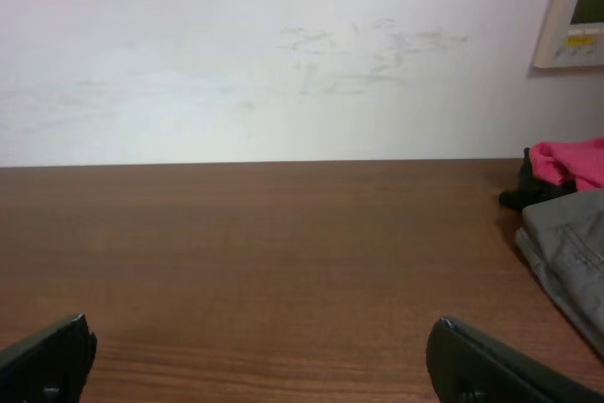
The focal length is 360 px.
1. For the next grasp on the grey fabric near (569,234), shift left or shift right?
right
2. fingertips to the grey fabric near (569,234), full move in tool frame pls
11.6 in right, 4.0 in down and 9.0 in forward
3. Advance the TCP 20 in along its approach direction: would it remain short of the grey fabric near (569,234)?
No
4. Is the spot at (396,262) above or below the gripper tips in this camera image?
Above
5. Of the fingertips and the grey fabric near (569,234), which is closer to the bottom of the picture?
The fingertips
